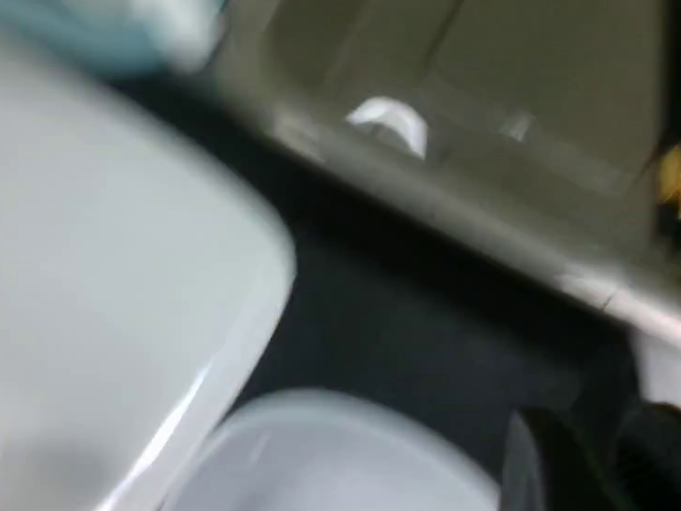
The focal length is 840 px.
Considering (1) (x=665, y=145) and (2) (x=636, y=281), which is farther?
(1) (x=665, y=145)

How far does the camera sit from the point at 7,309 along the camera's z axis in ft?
1.035

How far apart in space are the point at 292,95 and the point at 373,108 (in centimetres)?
9.0

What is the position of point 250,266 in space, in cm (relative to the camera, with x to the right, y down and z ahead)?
(-3.3, 0.4, 30.7)

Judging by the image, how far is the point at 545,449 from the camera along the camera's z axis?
101 millimetres

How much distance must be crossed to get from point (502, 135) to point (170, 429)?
0.564ft

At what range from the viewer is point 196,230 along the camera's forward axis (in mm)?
311

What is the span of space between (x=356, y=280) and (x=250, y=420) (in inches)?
2.76

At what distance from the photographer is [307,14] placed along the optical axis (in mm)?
274

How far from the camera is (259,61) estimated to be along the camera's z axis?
247mm

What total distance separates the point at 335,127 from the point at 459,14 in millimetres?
118

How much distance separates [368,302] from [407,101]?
81mm

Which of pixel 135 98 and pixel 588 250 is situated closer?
pixel 588 250

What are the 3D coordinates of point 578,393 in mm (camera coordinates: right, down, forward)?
(94, 54, 341)

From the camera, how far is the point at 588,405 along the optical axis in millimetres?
339

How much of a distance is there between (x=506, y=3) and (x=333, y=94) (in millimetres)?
79

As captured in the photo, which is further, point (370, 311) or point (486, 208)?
point (370, 311)

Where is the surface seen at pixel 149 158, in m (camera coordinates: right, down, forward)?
(-0.072, -0.036, 0.313)

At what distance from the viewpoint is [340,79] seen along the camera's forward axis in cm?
33.4

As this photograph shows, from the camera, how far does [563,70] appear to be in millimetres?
342

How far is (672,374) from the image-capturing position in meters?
0.352
